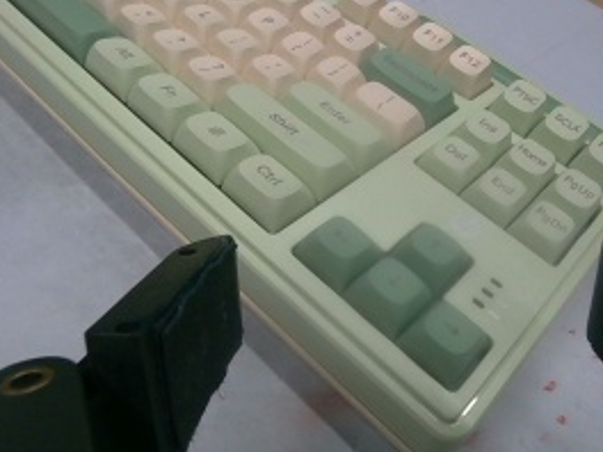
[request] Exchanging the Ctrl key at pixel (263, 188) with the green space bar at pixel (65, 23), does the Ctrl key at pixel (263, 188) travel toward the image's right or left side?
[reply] Left
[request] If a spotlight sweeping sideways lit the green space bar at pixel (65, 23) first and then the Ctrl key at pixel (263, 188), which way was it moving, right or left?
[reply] Right
